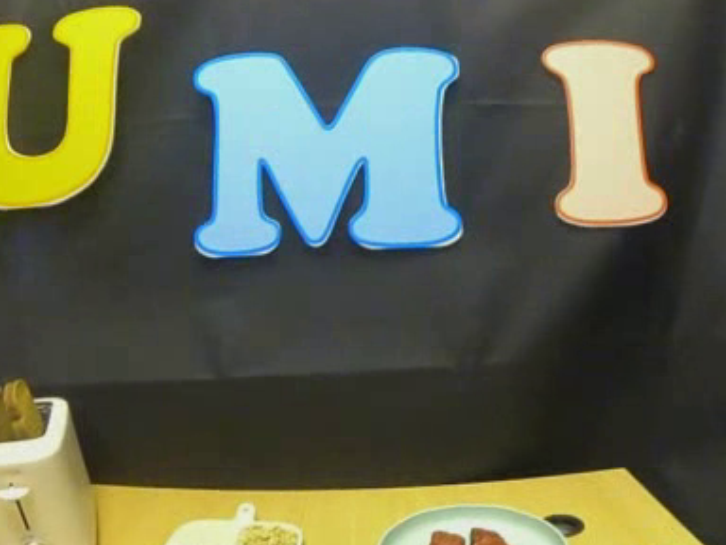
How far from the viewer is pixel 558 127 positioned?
0.783m

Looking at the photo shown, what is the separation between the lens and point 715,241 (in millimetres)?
767

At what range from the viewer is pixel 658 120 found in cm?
77.5

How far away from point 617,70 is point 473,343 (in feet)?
1.594

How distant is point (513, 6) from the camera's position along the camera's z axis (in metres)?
0.782

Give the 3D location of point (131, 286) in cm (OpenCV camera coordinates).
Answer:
(-31.7, 1.7, 79.0)

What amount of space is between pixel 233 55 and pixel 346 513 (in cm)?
69.7

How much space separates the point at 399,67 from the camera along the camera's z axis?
2.578ft

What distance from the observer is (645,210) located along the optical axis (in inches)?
30.64

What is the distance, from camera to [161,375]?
794 mm

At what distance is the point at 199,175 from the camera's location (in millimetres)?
787

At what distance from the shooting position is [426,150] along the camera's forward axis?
789 mm

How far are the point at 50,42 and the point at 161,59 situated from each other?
190 mm

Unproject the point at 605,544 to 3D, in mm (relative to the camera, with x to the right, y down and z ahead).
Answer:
(257, 338, 568)

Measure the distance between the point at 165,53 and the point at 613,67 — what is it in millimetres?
631

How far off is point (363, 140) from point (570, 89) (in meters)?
0.296

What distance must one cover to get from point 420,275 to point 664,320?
0.355m

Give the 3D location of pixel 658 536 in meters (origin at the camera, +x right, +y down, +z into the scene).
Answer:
(0.320, 0.334, 0.562)
